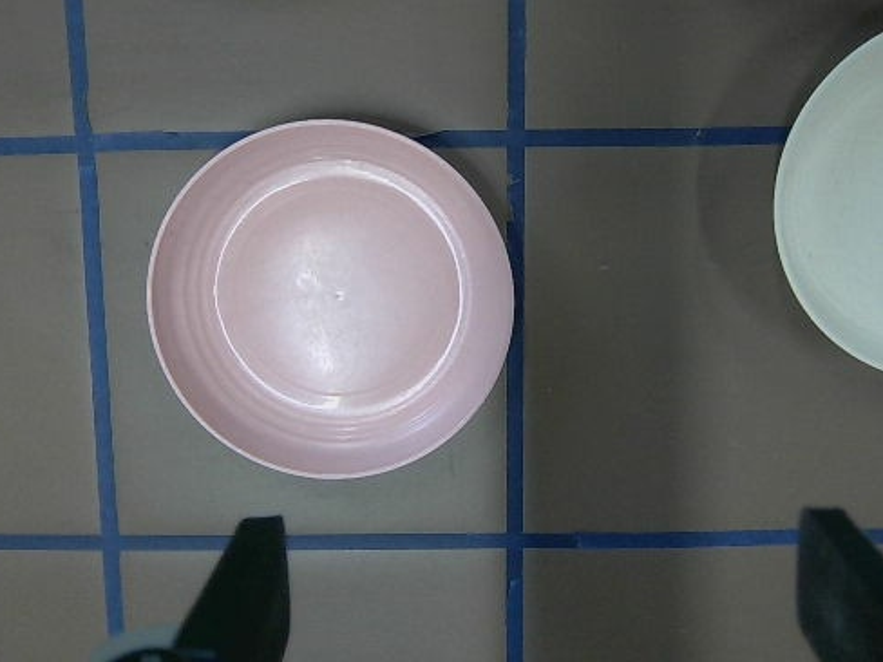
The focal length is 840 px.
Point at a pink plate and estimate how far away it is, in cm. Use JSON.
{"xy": [332, 304], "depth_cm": 48.8}
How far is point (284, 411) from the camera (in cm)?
49.3
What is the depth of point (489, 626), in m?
0.52
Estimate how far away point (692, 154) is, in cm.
47.7
